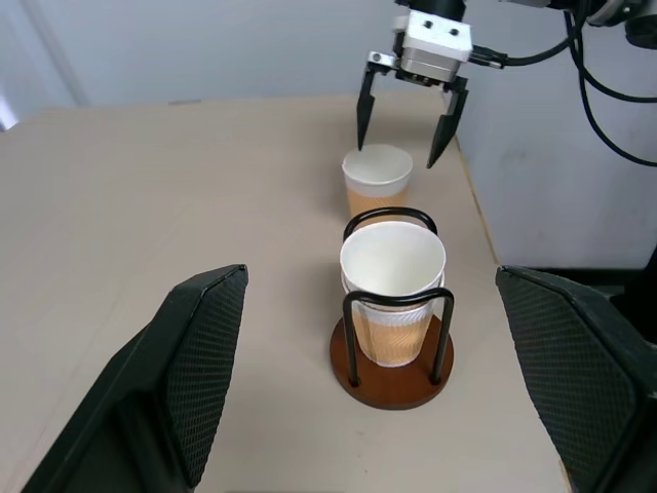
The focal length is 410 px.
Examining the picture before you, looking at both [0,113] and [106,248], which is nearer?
[106,248]

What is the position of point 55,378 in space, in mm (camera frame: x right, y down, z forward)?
(-240, 116, 352)

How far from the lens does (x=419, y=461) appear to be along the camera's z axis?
286 mm

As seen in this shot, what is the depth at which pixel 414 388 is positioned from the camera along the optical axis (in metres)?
0.311

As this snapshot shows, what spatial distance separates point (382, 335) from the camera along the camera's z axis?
0.960ft

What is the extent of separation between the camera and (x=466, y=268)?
40.1cm

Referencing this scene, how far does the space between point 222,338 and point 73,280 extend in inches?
16.89

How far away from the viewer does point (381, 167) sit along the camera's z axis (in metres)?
0.404

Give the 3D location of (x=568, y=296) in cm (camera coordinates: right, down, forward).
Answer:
(4.5, 0.9, 7.5)

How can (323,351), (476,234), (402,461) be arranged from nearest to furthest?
(402,461), (323,351), (476,234)

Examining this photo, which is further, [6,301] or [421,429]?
[6,301]

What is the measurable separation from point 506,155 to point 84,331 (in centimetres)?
83.2

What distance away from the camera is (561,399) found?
0.076 meters

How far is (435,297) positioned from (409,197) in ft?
0.800

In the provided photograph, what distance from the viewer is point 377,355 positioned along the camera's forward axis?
321 millimetres

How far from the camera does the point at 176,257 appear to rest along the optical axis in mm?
443

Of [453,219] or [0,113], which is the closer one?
[453,219]

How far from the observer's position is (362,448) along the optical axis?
0.967 ft

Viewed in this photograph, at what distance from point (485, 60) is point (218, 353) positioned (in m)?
0.334

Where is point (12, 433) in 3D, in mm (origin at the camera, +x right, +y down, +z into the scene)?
(-253, 150, 320)

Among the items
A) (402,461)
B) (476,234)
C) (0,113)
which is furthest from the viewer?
(0,113)

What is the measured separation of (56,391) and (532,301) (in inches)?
15.51
